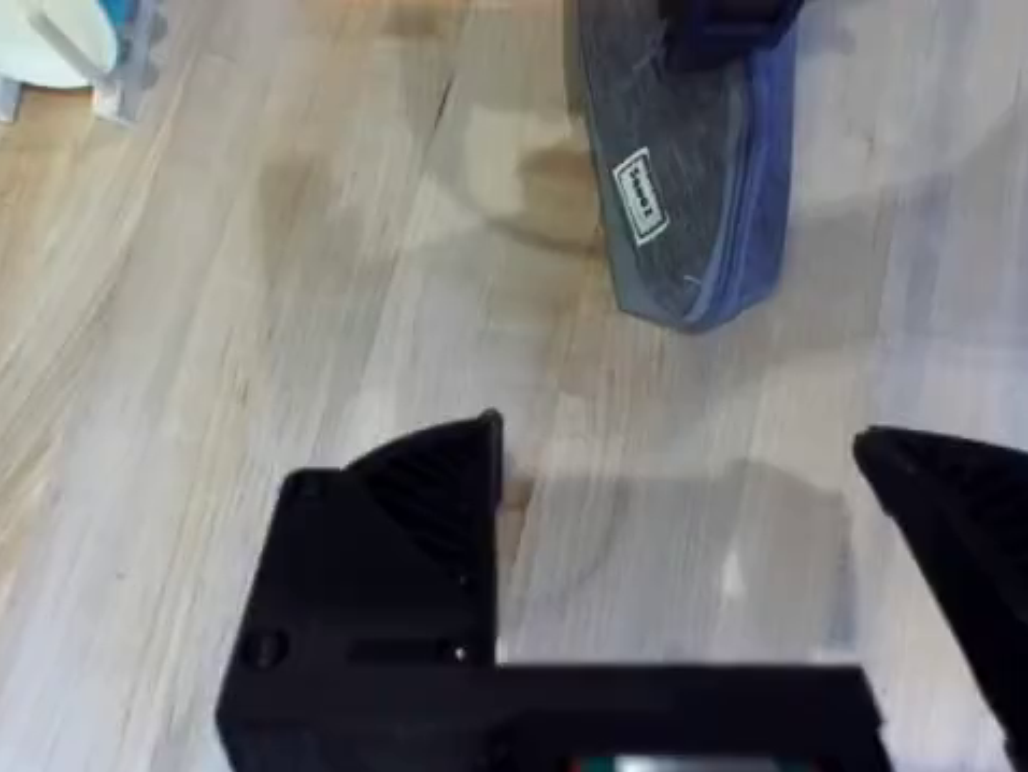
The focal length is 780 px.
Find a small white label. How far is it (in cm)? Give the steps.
Location: (637, 194)
Opposite edges: (629, 158), (653, 238)
Apparent size = √((653 − 629)² + (238 − 158)²) = 84 px
Real size ≈ 3.7 cm
Distance = focal length × real size ÷ apparent size = 780 × 3.7 ÷ 84 = 34.4 cm
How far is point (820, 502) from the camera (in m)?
0.35
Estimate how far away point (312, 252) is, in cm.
38.9
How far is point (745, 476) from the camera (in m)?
0.35
